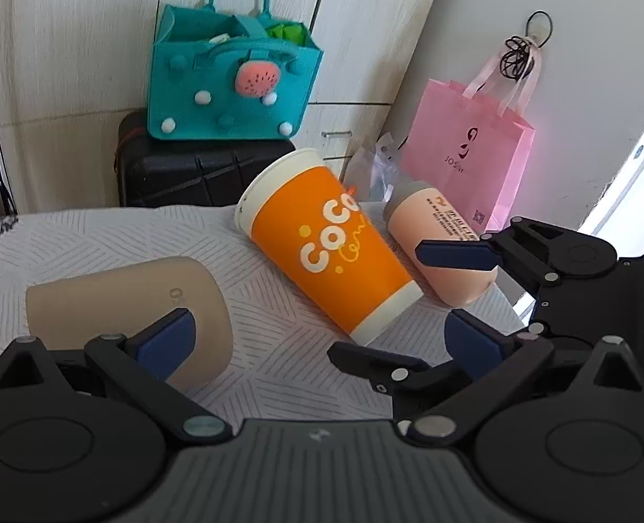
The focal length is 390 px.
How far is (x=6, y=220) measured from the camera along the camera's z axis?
23.9 cm

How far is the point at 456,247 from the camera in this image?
0.764ft

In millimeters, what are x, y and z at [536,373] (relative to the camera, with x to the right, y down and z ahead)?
(49, 27, 79)

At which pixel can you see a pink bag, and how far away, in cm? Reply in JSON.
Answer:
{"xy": [471, 159], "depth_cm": 79.3}

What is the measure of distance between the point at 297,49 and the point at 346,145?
1.793 ft

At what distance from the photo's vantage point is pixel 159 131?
60.4 cm

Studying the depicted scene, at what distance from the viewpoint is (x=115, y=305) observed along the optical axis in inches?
6.54

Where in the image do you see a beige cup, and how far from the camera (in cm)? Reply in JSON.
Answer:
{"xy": [122, 301], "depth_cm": 16.9}

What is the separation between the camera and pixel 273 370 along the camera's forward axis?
247 millimetres

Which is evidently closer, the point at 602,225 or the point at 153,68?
the point at 153,68

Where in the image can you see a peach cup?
[439, 238]

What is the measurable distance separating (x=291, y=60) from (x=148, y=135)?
283 millimetres

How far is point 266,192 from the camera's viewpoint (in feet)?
0.873

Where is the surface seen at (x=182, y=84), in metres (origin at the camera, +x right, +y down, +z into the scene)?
(-0.219, -0.273, 0.544)

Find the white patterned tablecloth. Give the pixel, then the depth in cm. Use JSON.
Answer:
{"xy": [101, 238], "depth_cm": 26.7}

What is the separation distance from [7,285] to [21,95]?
58.6 centimetres

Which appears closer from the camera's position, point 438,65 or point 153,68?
point 153,68

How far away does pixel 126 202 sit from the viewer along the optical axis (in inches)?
25.15

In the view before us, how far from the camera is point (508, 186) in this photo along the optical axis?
73.8cm

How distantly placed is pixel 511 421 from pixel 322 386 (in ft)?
0.648

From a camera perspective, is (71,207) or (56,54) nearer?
(56,54)

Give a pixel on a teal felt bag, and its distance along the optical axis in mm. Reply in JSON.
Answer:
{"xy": [233, 90], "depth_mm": 595}
